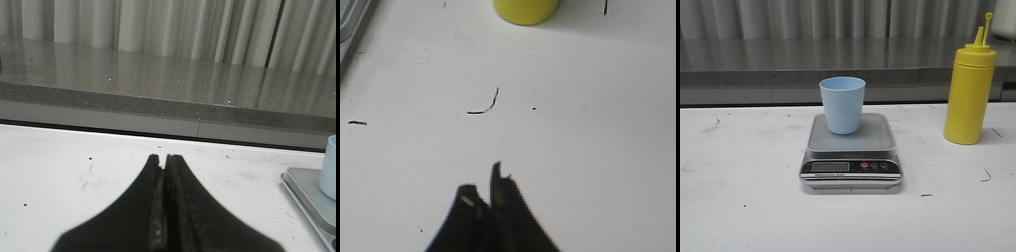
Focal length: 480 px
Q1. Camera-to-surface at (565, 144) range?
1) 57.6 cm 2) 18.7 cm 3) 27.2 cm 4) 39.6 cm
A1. 4) 39.6 cm

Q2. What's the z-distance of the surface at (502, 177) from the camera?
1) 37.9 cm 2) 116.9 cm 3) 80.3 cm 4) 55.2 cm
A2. 1) 37.9 cm

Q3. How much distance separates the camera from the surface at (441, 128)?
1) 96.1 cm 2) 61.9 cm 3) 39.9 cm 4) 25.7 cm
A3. 3) 39.9 cm

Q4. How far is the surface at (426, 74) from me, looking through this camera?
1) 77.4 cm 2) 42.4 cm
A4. 2) 42.4 cm

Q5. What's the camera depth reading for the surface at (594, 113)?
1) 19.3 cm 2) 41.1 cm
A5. 2) 41.1 cm

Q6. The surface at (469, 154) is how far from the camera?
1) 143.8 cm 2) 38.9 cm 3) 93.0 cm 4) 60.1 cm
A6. 2) 38.9 cm

